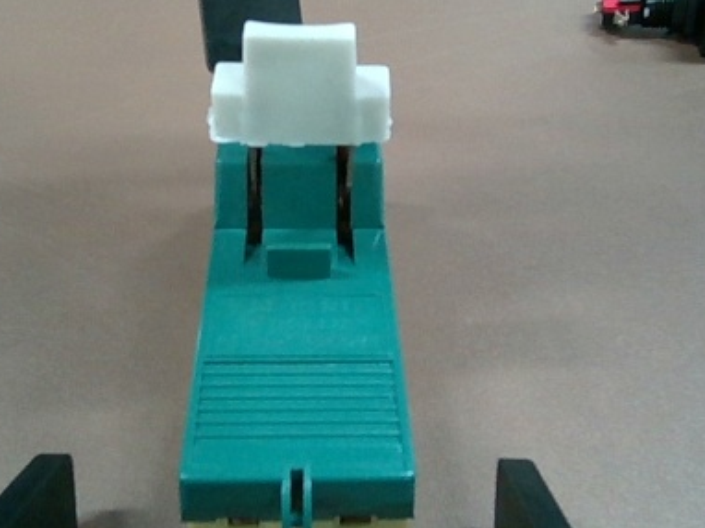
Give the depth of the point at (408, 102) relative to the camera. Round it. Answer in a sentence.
The camera is 29 centimeters from the point at (408, 102).
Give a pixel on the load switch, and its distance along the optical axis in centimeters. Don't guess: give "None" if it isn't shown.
(299, 388), 14 centimeters
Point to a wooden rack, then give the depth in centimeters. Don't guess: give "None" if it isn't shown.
None
